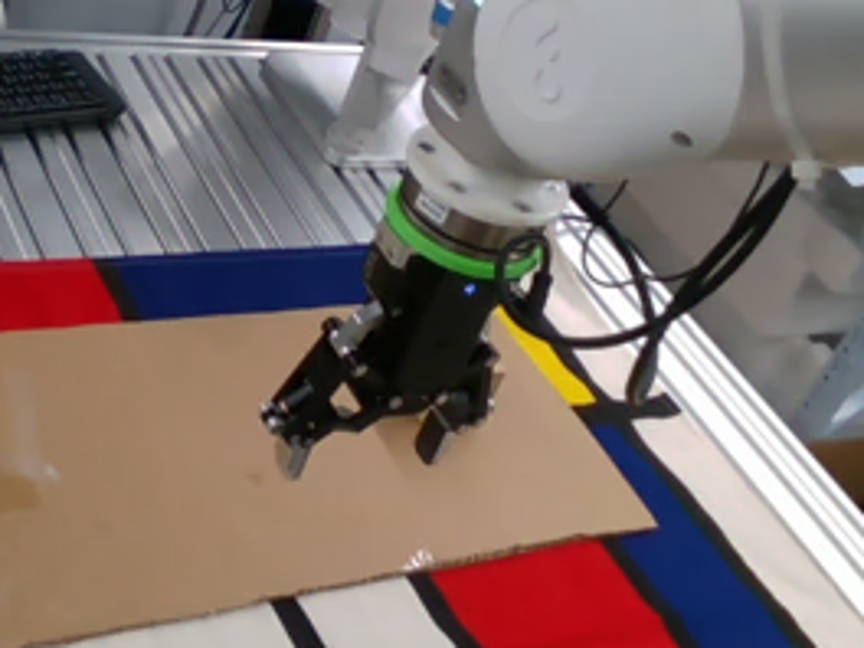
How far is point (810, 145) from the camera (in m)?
0.492
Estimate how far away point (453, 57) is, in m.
0.737
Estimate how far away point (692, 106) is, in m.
0.510
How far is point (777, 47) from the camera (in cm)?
48.0
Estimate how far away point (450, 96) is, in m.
0.741
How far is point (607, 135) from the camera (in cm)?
53.8
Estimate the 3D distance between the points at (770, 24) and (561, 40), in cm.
8.3
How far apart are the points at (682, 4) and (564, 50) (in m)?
0.050
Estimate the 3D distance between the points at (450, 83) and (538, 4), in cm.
19.2
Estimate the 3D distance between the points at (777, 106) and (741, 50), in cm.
2.2
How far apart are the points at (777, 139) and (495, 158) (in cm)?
24.4
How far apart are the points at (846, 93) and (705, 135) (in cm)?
5.7
